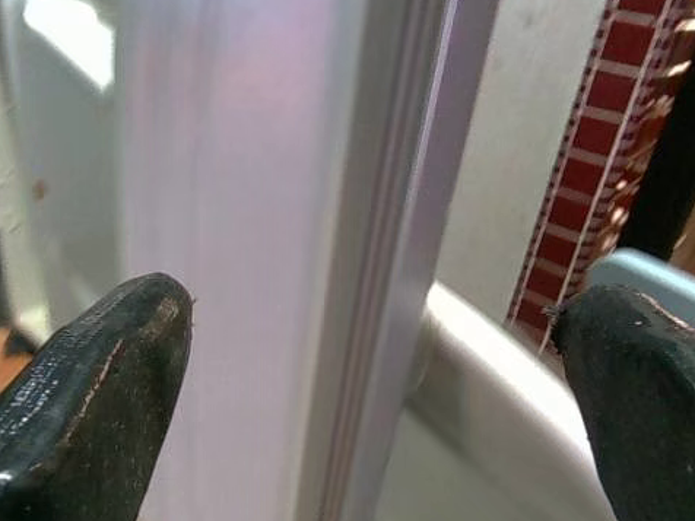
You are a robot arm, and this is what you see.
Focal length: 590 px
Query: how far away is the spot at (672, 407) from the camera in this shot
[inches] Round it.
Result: 3 inches
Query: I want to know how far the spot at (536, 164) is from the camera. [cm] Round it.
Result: 78 centimetres
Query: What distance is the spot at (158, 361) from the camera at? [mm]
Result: 80 millimetres
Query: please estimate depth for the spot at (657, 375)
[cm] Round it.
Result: 7 centimetres
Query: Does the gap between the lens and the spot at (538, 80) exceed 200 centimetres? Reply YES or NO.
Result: NO
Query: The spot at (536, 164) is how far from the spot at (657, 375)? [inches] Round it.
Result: 30 inches
